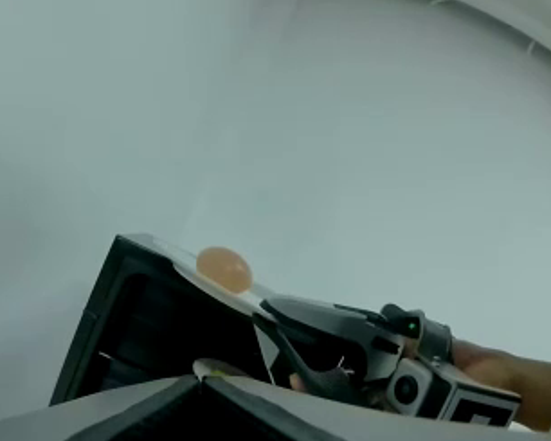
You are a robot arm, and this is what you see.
In camera coordinates, the fridge at (132, 335) has a depth of 333 mm.
Judging by eye, the surface at (258, 71) is 1205 mm from the camera.
The camera sees the surface at (249, 179) at a depth of 1115 mm.
